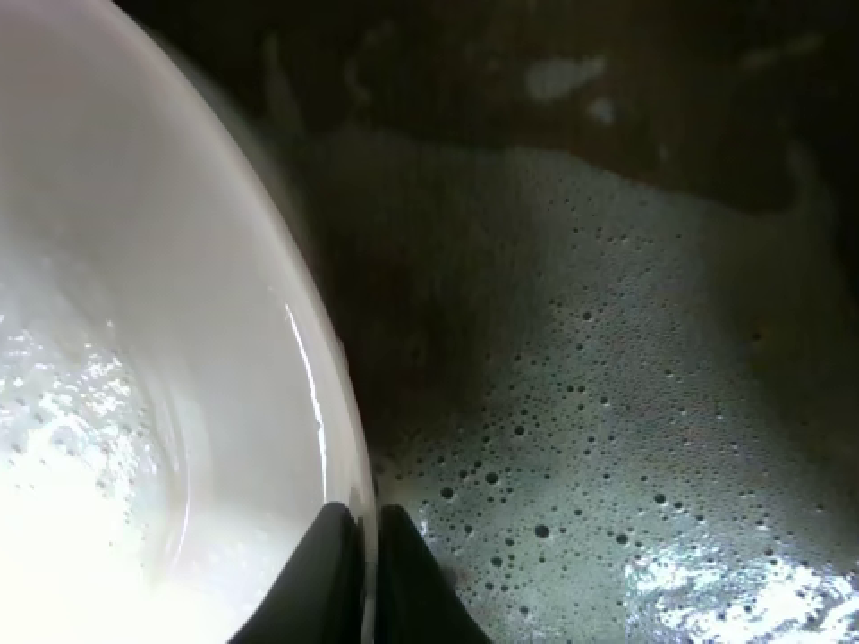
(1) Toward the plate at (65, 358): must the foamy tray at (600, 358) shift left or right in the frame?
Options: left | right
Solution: left
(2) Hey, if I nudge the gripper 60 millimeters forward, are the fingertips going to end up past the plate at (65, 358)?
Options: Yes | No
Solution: Yes
